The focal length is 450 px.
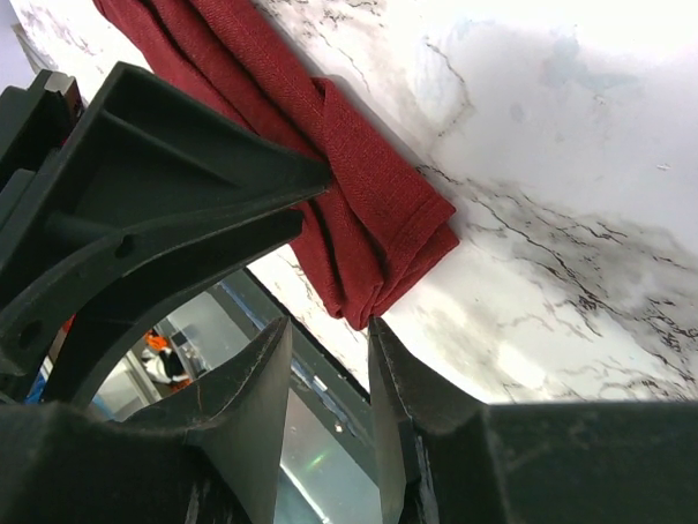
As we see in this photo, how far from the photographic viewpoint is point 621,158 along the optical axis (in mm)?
110

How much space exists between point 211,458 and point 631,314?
0.12m

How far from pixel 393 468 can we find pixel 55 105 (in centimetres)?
15.1

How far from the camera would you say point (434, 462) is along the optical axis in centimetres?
4.7

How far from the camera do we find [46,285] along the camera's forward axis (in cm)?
10.9

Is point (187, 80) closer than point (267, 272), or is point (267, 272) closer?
point (187, 80)

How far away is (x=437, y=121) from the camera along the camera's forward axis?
147 millimetres

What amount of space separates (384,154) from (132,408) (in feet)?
7.68

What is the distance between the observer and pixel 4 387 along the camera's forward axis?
0.421ft

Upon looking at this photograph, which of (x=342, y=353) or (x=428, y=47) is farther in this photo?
(x=342, y=353)

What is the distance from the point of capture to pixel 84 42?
414mm

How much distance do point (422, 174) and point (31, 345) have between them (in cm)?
13.0

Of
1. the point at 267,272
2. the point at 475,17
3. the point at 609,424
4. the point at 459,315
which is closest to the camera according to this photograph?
the point at 609,424

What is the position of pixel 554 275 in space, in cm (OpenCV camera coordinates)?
(6.5, 0.4, 14.3)

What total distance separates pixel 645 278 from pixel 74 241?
6.10 inches

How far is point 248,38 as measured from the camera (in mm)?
185

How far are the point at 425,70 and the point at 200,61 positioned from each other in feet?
0.37

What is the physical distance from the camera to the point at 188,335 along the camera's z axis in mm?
892

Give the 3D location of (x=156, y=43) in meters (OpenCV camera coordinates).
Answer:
(-0.096, -0.109, 0.224)

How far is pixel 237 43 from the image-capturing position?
189 mm

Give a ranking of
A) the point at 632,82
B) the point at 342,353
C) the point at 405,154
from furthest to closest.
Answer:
the point at 342,353 > the point at 405,154 > the point at 632,82

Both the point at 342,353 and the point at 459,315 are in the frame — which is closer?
the point at 459,315

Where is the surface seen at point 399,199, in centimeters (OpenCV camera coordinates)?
(1.8, -2.3, 16.4)
